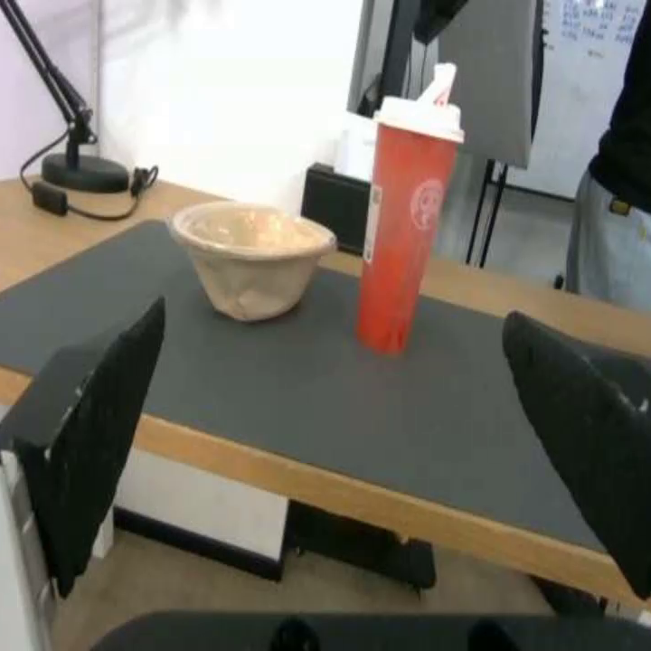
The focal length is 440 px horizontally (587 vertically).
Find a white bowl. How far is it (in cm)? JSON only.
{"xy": [255, 254], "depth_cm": 38.4}
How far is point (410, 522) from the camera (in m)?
0.283
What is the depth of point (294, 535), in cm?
127.7
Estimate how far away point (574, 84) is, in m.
2.562
